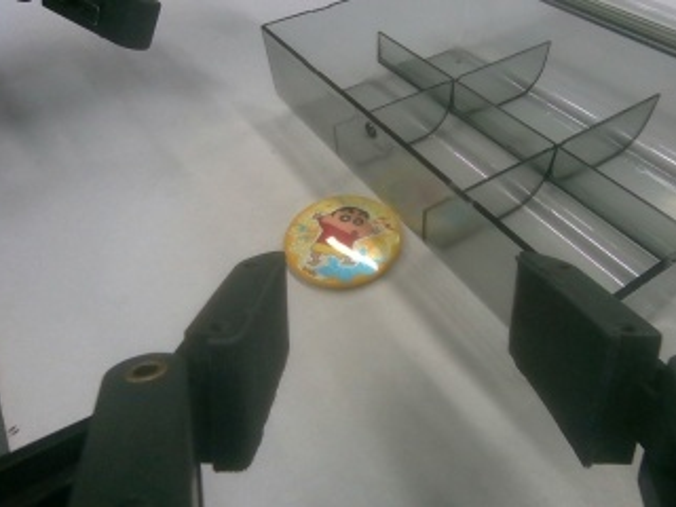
### Looking at this photo, what's the depth of pixel [459, 129]? (in mm)
Its depth is about 208mm.

### quick q: pixel [279, 470] farther from cam than pixel [258, 343]? Write 1 for yes and 0 for no.
1

### By how much does the camera's distance to pixel [77, 68] exceed its distance to pixel [436, 317]? (in mm)
It's 132mm deeper.

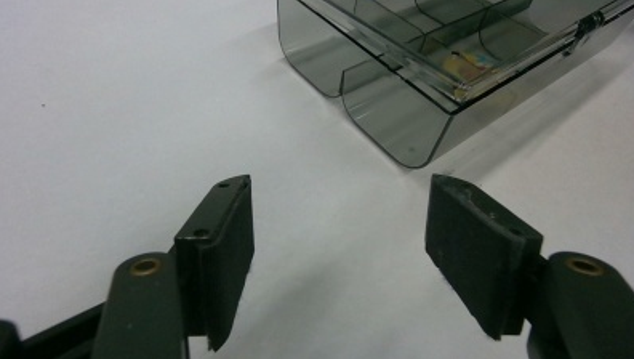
### Looking at this photo, what's the depth of pixel [378, 165]? (in mm)
Its depth is about 174mm.

### By how much does the camera's distance to pixel [415, 221] exceed its distance to pixel [149, 271]? (in mm)
It's 91mm deeper.

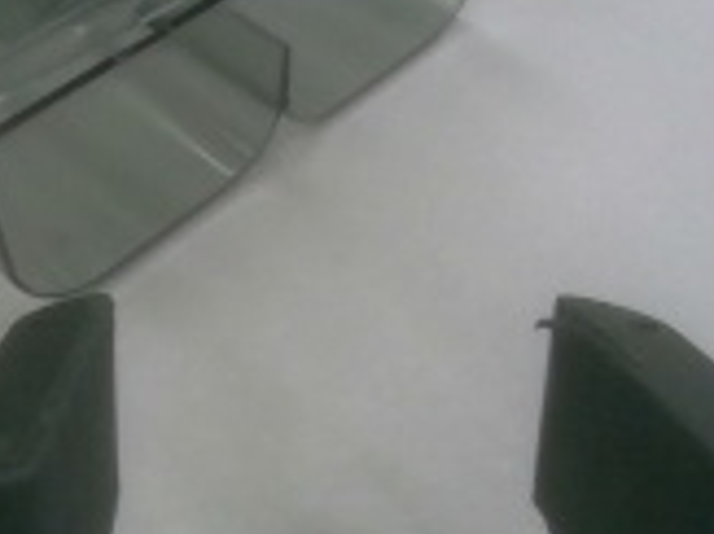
### Looking at this photo, what's the depth of pixel [584, 457]? (in mm)
Its depth is about 93mm.

### By how much does the camera's distance to pixel [597, 6] exceed its distance to pixel [611, 479]? (in mm)
It's 135mm deeper.

